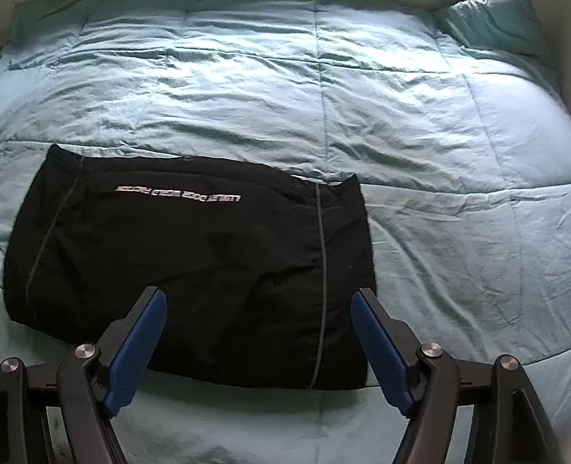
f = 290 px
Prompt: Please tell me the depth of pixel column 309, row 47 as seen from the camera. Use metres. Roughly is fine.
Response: 0.65 metres.

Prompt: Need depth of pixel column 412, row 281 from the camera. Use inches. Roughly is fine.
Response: 17 inches.

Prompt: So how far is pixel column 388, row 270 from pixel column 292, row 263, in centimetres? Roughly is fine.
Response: 17 centimetres.

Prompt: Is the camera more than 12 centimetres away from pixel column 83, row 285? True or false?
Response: True.

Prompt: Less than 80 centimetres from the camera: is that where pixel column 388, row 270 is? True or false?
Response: True.

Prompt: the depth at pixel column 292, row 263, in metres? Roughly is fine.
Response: 0.38 metres.

